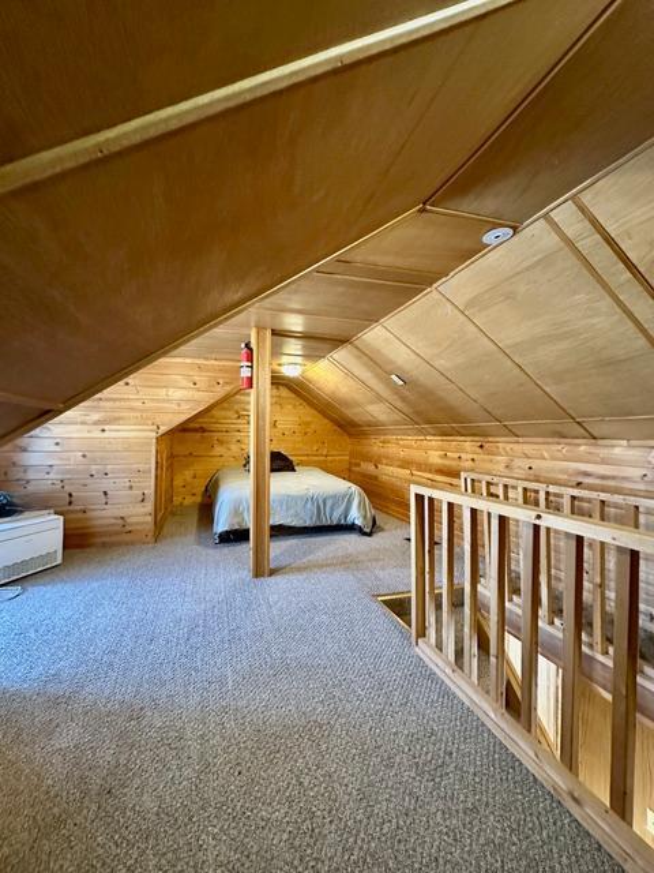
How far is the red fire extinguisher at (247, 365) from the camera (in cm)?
307.4
